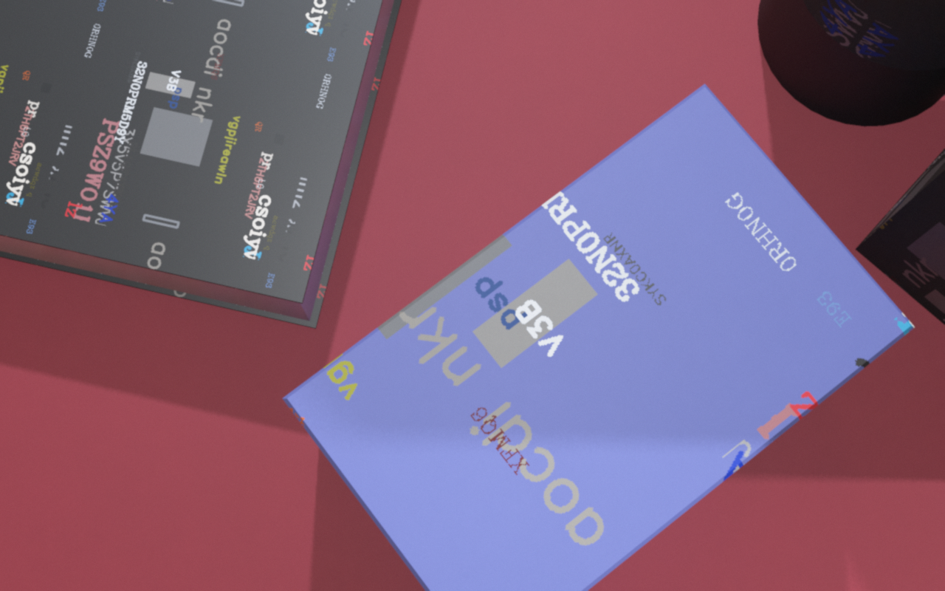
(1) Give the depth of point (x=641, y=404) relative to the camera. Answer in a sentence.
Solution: Point (x=641, y=404) sits about 27 centimeters away.
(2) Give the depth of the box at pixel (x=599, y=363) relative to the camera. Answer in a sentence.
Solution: The box at pixel (x=599, y=363) sits about 27 centimeters away.
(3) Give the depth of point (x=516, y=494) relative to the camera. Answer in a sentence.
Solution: Point (x=516, y=494) sits about 27 centimeters away.
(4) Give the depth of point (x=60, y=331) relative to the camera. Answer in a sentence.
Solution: Point (x=60, y=331) sits about 35 centimeters away.
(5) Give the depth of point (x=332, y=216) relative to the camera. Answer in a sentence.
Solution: Point (x=332, y=216) sits about 35 centimeters away.
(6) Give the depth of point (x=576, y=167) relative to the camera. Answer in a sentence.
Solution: Point (x=576, y=167) sits about 36 centimeters away.
